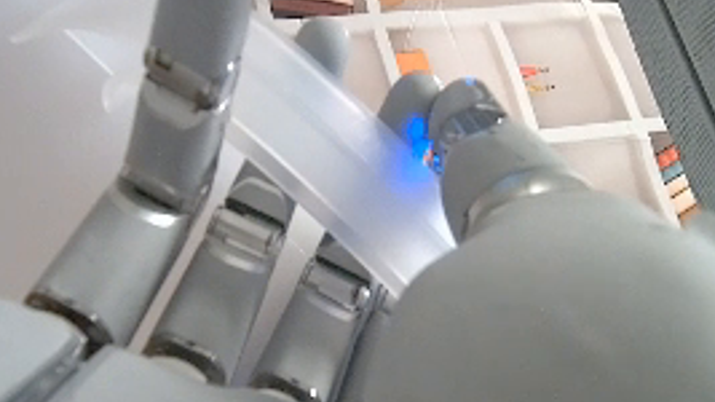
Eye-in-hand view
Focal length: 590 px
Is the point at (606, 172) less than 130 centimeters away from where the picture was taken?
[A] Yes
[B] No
[A] Yes
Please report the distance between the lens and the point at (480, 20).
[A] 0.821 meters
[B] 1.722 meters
[A] 0.821 meters
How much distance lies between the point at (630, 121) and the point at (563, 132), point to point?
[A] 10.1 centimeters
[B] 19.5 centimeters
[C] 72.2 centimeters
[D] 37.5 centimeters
[A] 10.1 centimeters
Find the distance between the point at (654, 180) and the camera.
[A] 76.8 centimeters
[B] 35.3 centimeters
[A] 76.8 centimeters
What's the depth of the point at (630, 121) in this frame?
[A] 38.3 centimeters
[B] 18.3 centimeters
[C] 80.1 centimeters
[C] 80.1 centimeters
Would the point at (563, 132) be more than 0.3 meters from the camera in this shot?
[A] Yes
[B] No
[A] Yes
